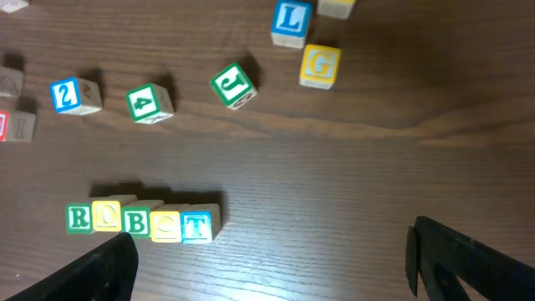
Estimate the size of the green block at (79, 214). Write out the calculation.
Physical size ≈ 2.8 cm
Opposite edges: (79, 204), (79, 232)
Size in pixels = 232 - 204 = 28 px
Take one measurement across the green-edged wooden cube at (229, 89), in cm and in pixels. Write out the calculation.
Physical size ≈ 3.1 cm
Opposite edges: (219, 97), (247, 77)
Size in pixels = √((247 - 219)² + (97 - 77)²) = 34 px
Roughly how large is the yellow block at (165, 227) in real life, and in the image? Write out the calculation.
Physical size ≈ 3.0 cm
Opposite edges: (165, 211), (165, 242)
Size in pixels = 242 - 211 = 31 px
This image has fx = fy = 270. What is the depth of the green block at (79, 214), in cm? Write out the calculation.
Distance from the camera = focal length · physical size / size in pixels = 270 · 2.8 / 28 = 27.0 cm
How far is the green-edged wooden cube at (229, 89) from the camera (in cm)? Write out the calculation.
Distance from the camera = focal length · physical size / size in pixels = 270 · 3.1 / 34 = 24.6 cm
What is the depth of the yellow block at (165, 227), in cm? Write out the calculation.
Distance from the camera = focal length · physical size / size in pixels = 270 · 3.0 / 31 = 26.1 cm
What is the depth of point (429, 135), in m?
0.256
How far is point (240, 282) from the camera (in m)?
0.280
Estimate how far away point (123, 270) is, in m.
0.087
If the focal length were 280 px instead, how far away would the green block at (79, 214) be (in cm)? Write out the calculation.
Distance from the camera = focal length · physical size / size in pixels = 280 · 2.8 / 28 = 28.0 cm
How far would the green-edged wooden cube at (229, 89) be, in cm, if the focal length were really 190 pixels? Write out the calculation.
Distance from the camera = focal length · physical size / size in pixels = 190 · 3.1 / 34 = 17.3 cm
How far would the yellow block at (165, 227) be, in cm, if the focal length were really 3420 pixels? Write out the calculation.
Distance from the camera = focal length · physical size / size in pixels = 3420 · 3.0 / 31 = 331.0 cm
